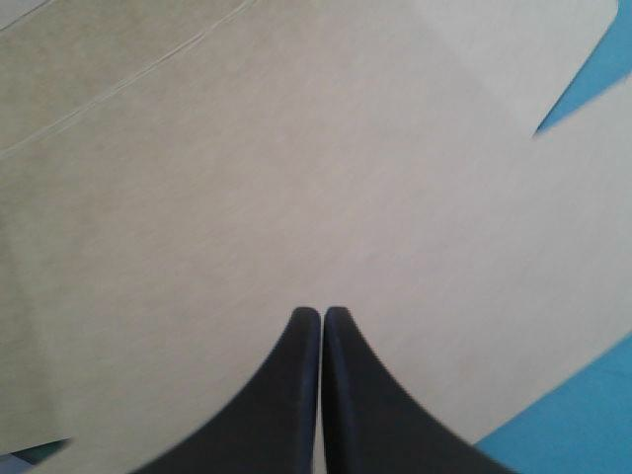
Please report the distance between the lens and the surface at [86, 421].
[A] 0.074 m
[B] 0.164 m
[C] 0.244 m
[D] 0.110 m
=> [C]
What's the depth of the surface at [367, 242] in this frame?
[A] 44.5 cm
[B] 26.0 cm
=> [B]
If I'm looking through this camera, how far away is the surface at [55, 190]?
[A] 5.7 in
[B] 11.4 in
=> [B]
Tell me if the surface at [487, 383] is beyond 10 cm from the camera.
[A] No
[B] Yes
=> [B]
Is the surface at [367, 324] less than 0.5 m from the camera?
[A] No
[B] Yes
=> [B]
